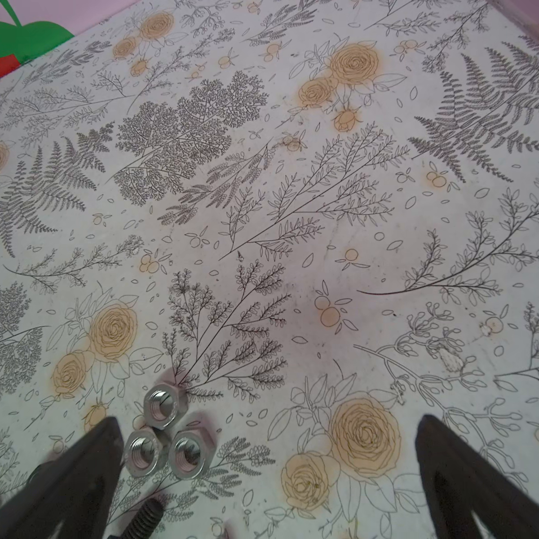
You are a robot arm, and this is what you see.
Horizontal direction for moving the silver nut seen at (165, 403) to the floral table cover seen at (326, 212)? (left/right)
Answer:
Right.
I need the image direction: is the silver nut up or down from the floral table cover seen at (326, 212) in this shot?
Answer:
Down.
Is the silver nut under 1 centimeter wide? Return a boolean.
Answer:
False
